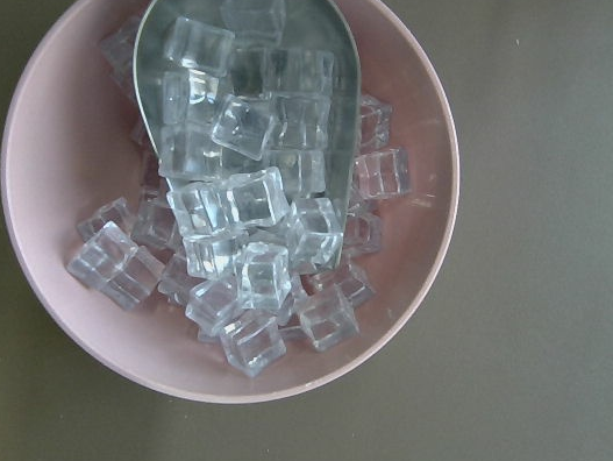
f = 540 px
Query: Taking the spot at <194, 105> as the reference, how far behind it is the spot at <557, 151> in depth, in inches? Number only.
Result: 4.0
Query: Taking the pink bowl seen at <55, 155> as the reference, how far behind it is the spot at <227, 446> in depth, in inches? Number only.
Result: 3.5
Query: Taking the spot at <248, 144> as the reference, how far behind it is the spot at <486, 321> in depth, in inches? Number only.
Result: 4.3
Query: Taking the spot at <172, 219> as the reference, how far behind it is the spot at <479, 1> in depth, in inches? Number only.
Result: 2.2
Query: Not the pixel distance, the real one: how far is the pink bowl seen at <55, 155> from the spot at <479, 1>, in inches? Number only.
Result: 10.3
